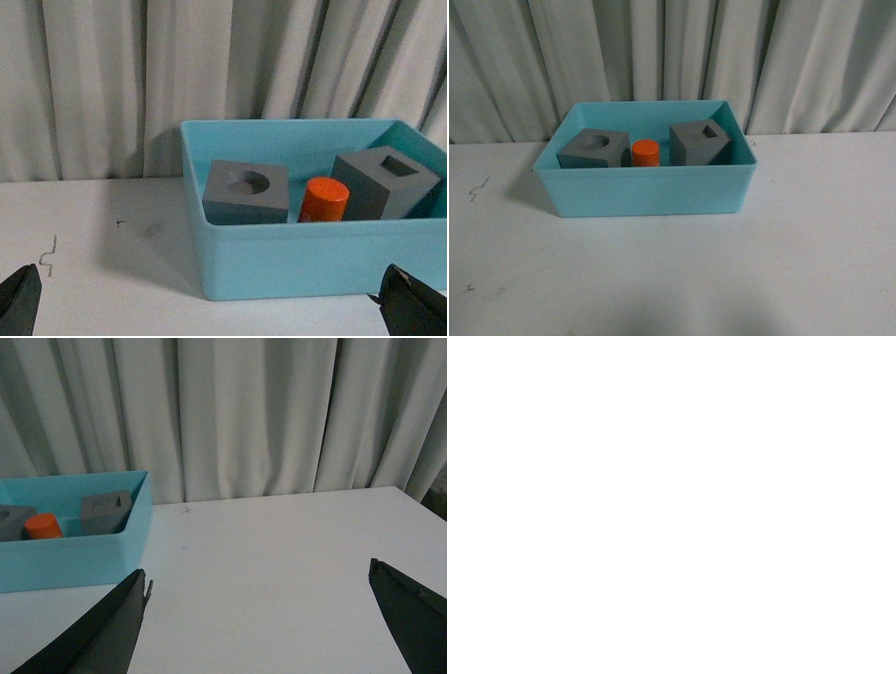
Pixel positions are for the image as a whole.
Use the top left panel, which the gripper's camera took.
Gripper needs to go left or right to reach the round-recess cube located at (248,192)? right
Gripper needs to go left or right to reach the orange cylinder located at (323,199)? right
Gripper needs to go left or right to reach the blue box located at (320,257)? right
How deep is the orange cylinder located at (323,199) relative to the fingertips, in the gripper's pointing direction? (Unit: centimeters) 30.1
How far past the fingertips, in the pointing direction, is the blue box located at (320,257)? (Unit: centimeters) 23.5
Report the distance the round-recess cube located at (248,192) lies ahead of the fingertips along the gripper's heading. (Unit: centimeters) 32.5
